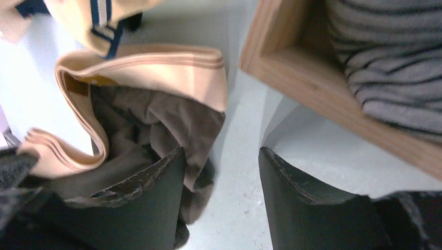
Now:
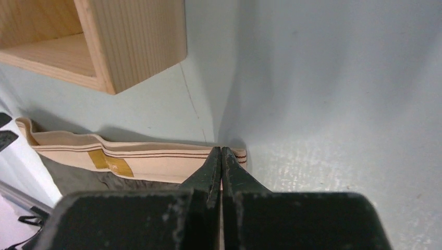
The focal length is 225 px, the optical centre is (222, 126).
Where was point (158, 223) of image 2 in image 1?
on the gripper
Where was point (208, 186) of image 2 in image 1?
on the gripper
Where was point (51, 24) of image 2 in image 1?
out of view
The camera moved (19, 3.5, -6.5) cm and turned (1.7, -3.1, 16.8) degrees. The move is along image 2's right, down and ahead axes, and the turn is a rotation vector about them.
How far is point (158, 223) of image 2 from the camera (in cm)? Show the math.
Match in image 1: it moves with the camera, so can't triangulate
Depth by eye ≈ 3.2 cm
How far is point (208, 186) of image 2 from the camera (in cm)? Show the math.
Match in image 1: it moves with the camera, so can't triangulate
Depth by eye ≈ 8.3 cm
